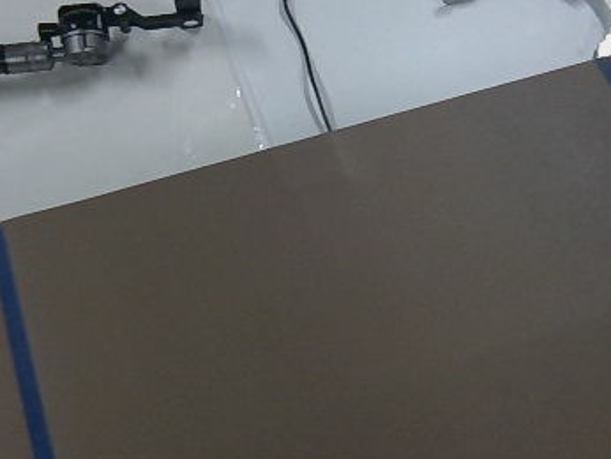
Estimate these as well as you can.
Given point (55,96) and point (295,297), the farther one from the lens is point (55,96).
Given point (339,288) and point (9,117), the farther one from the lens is point (9,117).
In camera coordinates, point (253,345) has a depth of 17.6 inches.
